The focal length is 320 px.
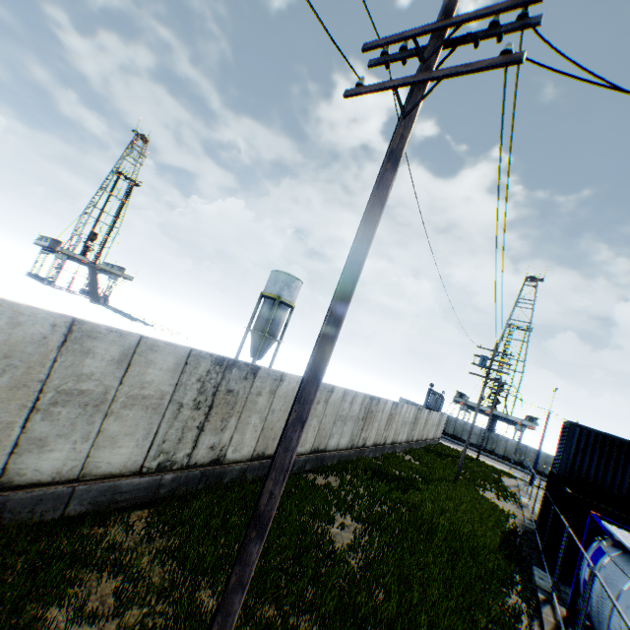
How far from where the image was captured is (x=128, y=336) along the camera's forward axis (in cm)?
612

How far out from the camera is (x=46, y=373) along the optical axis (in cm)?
521

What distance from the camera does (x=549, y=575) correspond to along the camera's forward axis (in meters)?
11.6

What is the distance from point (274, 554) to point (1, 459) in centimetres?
549

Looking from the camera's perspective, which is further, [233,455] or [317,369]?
[233,455]

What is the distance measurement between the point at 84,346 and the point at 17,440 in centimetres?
172

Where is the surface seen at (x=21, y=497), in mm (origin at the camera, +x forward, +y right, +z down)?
(5277, -4923, 3059)

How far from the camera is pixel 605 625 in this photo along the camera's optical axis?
21.8 feet

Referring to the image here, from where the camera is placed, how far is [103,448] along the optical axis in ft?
20.4

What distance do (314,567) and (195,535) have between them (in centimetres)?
262

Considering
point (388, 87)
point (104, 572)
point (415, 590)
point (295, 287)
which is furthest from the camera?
point (295, 287)

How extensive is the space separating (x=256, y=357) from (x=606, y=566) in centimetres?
3084

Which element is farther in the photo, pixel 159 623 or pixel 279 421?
pixel 279 421

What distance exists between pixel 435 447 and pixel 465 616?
28033 mm

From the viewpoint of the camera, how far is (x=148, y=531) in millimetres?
6211

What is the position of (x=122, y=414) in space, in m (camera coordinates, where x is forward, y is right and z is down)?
(6.38, -3.90, 2.02)

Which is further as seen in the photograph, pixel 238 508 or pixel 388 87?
pixel 238 508

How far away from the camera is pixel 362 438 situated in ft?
57.1

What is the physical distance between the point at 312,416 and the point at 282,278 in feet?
84.7

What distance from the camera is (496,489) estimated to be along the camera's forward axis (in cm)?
2314

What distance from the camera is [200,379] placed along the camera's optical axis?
25.3 feet

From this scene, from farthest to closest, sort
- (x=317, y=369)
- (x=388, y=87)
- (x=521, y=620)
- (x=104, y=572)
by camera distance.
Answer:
(x=521, y=620) > (x=104, y=572) > (x=388, y=87) > (x=317, y=369)

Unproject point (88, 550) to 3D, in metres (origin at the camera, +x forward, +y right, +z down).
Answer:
(5.36, -3.86, 4.01)
